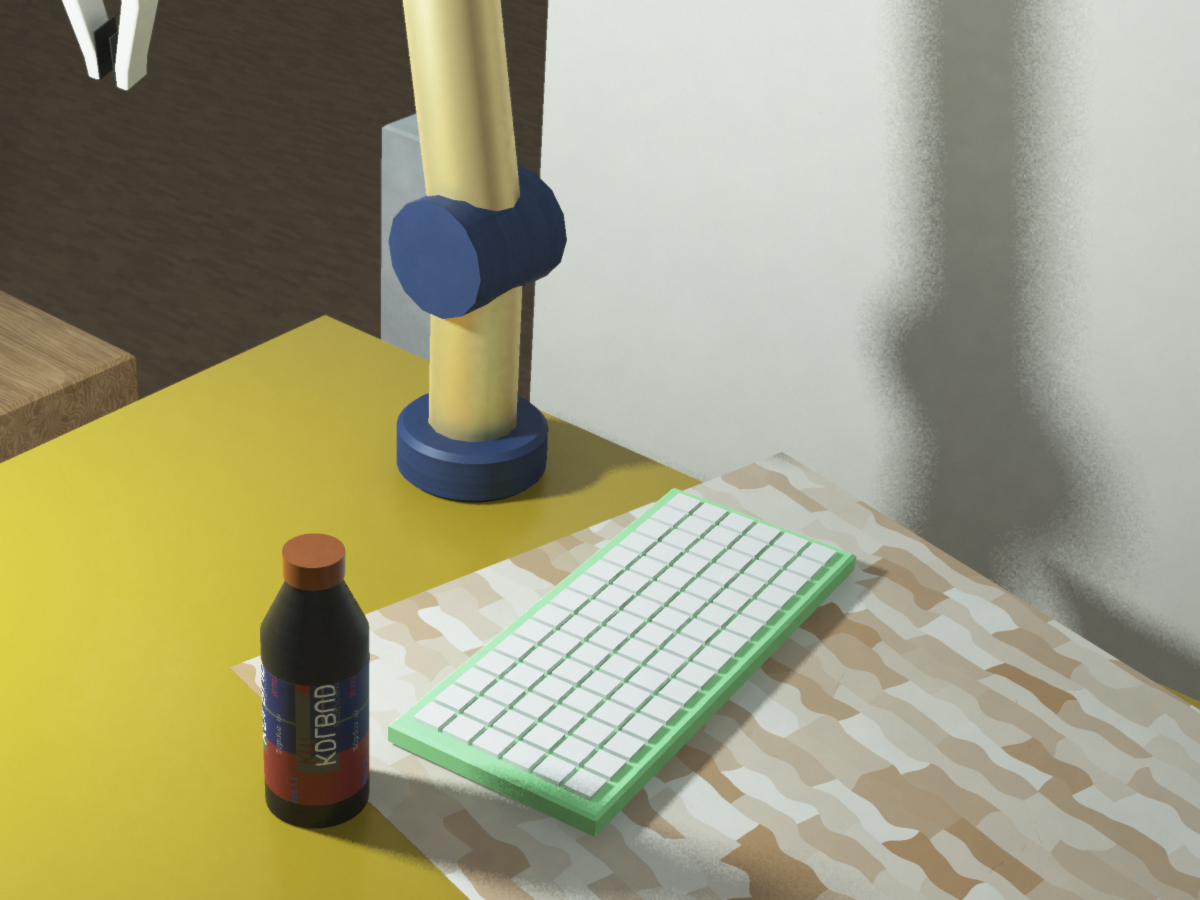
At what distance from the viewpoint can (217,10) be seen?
16.046ft

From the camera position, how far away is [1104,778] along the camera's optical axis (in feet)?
3.61

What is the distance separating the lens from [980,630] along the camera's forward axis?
121.4 cm

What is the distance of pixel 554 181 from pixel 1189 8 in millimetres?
569

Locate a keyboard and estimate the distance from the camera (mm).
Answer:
(623, 659), 1139 mm

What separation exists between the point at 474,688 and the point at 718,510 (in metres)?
0.24

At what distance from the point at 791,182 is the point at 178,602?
595 millimetres

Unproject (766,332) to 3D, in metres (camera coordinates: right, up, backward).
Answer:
(0.130, 0.092, -1.606)

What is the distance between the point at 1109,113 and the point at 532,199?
39.9 centimetres

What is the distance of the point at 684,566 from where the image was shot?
1.22 m

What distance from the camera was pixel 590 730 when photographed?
3.554 ft

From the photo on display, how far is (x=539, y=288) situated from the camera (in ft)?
5.71

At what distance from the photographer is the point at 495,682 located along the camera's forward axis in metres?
1.12

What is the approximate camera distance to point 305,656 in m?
0.98

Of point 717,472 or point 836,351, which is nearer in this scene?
point 836,351

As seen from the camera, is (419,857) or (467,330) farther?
(467,330)

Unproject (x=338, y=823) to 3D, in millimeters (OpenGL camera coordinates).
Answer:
(-132, -188, -1033)

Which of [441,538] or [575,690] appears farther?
[441,538]
